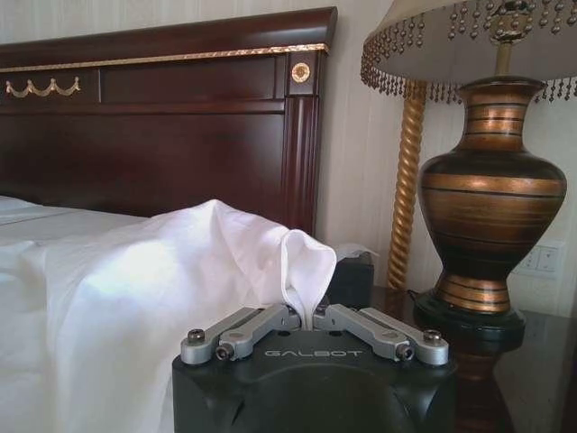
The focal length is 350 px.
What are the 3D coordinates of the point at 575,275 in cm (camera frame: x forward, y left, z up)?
(76.9, -64.2, -12.5)

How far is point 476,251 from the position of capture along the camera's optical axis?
0.522 meters

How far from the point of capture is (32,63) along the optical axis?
1.050 metres

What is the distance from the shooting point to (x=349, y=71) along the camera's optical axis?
87.9 centimetres

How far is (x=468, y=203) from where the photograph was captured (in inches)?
19.21

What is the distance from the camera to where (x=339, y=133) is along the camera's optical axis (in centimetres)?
90.7

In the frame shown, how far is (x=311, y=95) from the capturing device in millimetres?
785

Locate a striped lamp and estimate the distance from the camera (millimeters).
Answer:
(492, 180), 465 millimeters

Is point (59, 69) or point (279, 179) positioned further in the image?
point (59, 69)

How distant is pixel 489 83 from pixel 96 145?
1000mm

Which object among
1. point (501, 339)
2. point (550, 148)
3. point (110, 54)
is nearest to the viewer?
point (501, 339)

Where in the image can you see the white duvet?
[226, 252]

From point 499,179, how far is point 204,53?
2.324 feet

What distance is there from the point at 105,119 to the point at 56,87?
0.208 metres

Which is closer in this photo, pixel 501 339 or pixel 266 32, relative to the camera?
pixel 501 339

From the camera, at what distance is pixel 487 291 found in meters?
0.566

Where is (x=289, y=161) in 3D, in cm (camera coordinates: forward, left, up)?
(83.6, -1.4, 13.7)

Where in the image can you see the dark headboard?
(179, 135)

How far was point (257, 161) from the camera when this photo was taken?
34.20 inches

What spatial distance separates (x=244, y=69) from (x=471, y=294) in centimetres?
68.1
